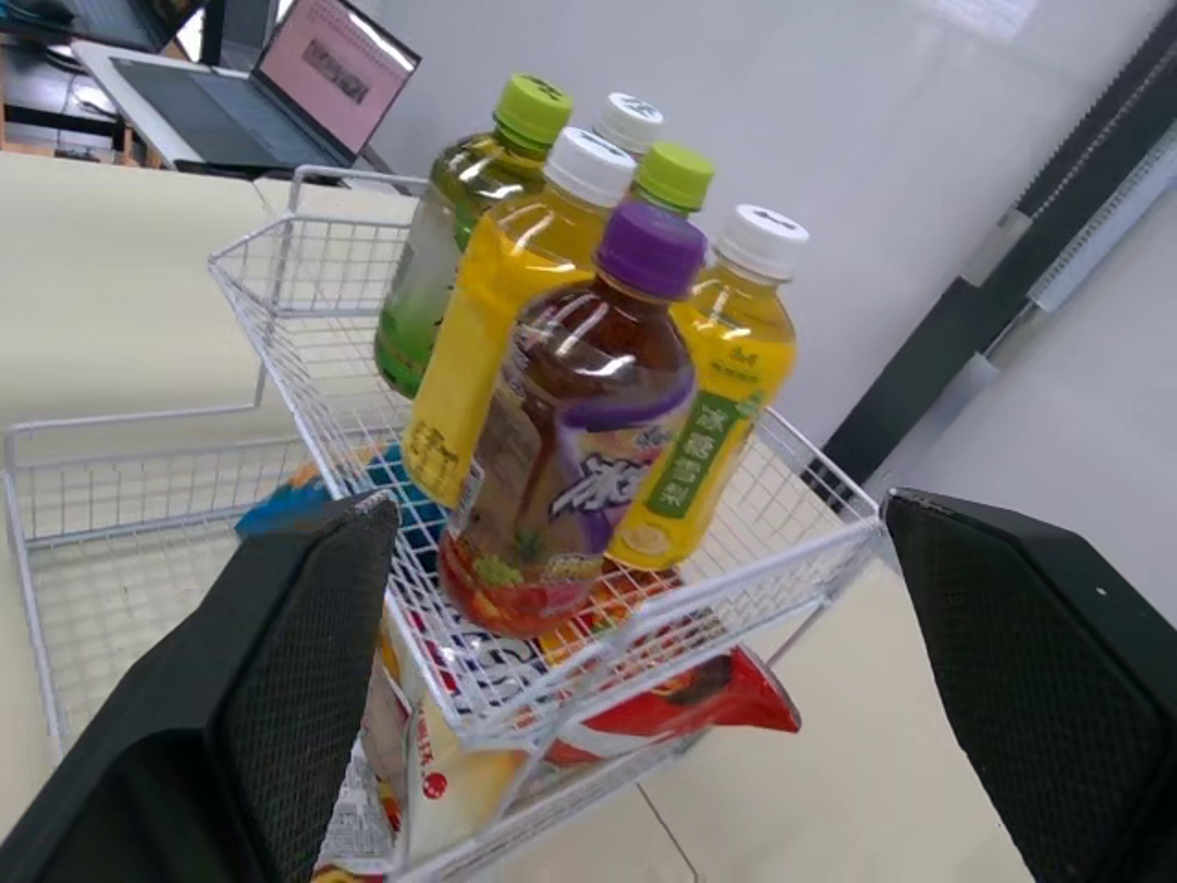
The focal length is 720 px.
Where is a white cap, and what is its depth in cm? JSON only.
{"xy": [585, 166], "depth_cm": 24.6}
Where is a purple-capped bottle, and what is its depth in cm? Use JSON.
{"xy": [594, 390], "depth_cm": 22.0}
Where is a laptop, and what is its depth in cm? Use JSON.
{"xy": [333, 72], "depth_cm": 113.3}
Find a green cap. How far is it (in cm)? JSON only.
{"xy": [675, 175], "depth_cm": 28.1}
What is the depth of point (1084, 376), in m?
0.67
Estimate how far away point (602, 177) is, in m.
0.25
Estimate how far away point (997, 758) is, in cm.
7.6
